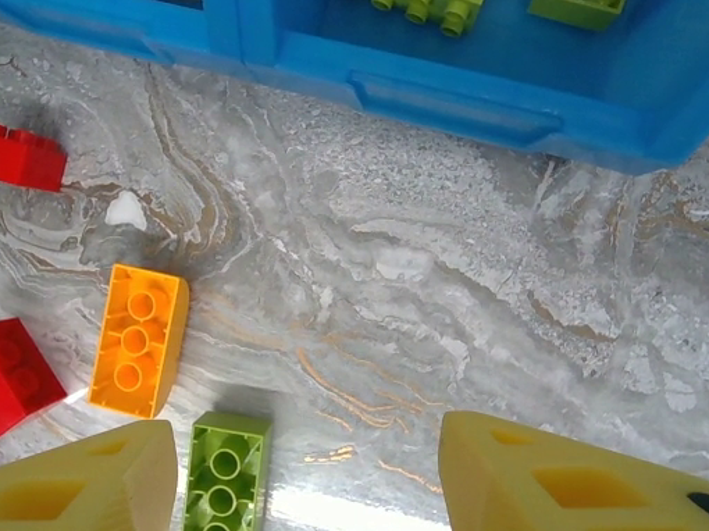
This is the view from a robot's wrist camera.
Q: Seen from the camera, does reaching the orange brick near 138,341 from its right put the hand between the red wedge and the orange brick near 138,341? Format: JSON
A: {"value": "no"}
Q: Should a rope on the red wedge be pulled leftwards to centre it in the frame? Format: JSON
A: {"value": "no"}
